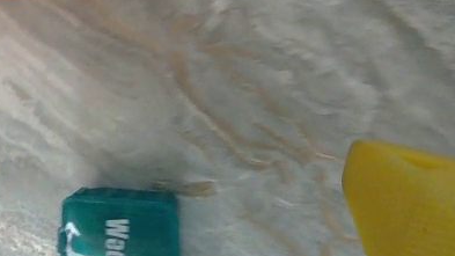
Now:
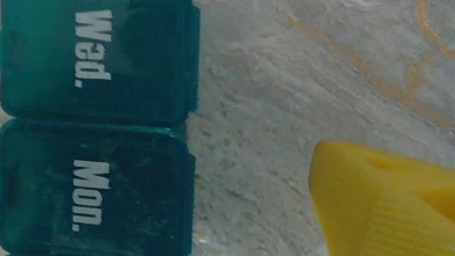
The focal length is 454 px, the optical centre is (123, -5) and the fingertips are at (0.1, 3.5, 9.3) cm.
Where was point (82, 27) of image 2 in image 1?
[110, 229]
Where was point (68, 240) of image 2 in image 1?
out of view
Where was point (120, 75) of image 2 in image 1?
out of view
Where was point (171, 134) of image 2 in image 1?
out of view
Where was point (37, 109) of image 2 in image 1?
out of view
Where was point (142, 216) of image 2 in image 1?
out of view
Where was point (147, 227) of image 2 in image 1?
out of view
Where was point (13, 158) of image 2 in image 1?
out of view
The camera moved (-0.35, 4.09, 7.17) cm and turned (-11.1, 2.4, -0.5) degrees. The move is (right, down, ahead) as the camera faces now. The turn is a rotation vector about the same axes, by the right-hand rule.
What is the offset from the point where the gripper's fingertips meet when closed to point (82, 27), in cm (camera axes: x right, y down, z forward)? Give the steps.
In image 1: (110, 229)
Lens distortion: small
Corrected for the turn = (110, 229) rotated by (11.1, -2.4, 0.5) degrees = (91, 127)
Disparity in y = 127 - 27 = 100 px
Pixels from centre = 127 - (-5) = 132 px
Depth = (focal length × move down - pixels from centre × move ahead) / disparity = (454 × 4.09 - 132 × 7.17) / 100 = (1856.86 - 946.44) / 100 = 910.42 / 100 = 9.1 cm
Right of the camera = (x - centre x) × depth / focal length = (82 - 123) × 9.1 / 454 = -0.8 cm
Down from the camera = (y - centre y) × depth / focal length = (27 - (-5)) × 9.1 / 454 = 0.6 cm
Offset = (right, down, depth) - fingertips = (-0.8, 0.6, 9.1) - (0.1, 3.5, 9.3) = (-0.9, -2.9, -0.2) cm
Between the fingers? no
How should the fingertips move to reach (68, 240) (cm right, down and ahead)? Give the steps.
In image 1: out of view, so can't triangulate
Depth by eye ≈ 9.2 cm
Right of the camera = (x - centre x) × depth / focal length = (68 - 123) × 9.2 / 454 = -1.1 cm
Down from the camera = (y - centre y) × depth / focal length = (240 - (-5)) × 9.2 / 454 = 5.0 cm
Offset = (right, down, depth) - fingertips = (-1.1, 5.0, 9.2) - (0.1, 3.5, 9.3) = (-1.2, 1.5, -0.1) cm
Between the fingers? maybe
